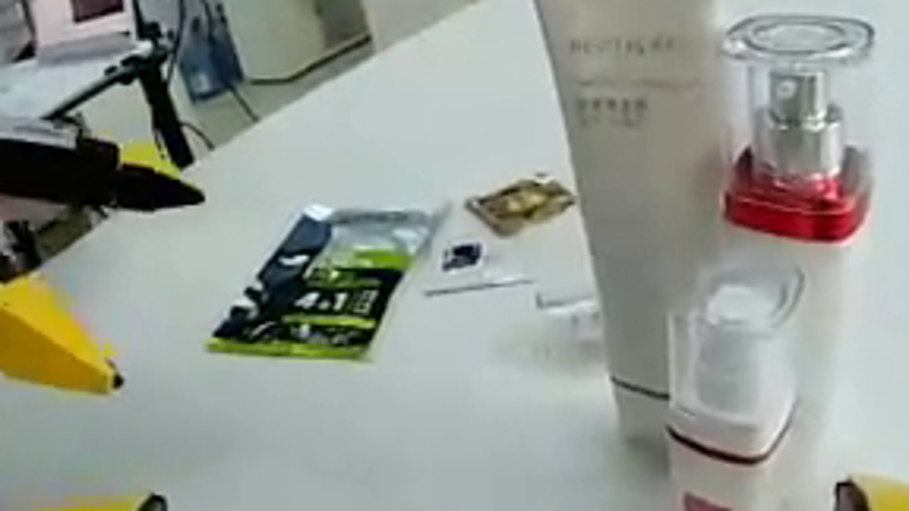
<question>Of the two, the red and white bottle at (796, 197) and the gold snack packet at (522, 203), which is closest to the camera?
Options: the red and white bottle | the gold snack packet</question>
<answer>the red and white bottle</answer>
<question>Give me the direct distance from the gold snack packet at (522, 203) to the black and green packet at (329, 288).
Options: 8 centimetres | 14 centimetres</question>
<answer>14 centimetres</answer>
